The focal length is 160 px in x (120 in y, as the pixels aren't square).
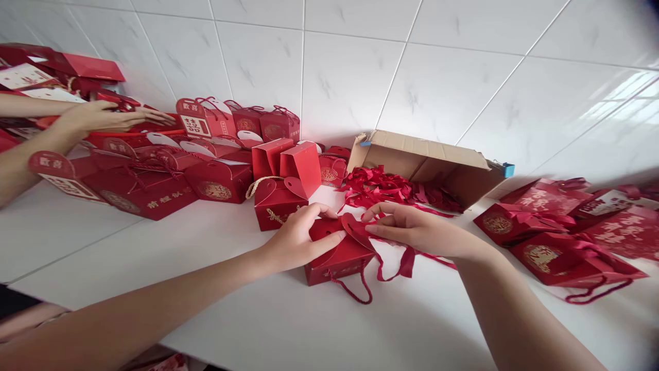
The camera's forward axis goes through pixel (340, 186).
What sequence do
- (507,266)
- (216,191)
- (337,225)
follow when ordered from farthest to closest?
(216,191) → (337,225) → (507,266)

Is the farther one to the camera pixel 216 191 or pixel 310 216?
pixel 216 191

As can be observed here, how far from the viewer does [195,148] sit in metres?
0.385

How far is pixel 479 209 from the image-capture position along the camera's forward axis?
20.33 inches

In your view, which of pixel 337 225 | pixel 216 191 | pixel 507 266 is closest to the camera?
pixel 507 266

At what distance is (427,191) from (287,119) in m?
0.518

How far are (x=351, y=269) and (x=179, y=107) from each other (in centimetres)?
64.5

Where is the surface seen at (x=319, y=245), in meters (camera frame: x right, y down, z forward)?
(-0.024, 0.091, 0.190)

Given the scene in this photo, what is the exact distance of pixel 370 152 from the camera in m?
0.561

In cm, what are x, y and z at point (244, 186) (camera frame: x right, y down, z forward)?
(-21.1, 0.3, 35.9)

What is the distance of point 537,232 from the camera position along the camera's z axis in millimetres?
330

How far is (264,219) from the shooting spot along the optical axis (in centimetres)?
29.2

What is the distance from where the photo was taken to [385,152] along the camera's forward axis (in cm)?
55.1

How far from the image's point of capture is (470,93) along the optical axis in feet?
1.326

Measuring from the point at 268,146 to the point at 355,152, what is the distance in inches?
8.48

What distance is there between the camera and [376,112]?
485 mm

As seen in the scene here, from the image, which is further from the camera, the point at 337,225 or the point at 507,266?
the point at 337,225

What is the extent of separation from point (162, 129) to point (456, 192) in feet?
3.610

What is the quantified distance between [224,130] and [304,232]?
1.712 ft

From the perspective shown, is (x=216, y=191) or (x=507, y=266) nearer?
(x=507, y=266)

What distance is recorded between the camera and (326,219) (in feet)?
0.866

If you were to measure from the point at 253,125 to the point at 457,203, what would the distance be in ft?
2.233

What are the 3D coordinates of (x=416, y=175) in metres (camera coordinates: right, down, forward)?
(0.272, -0.047, 0.578)
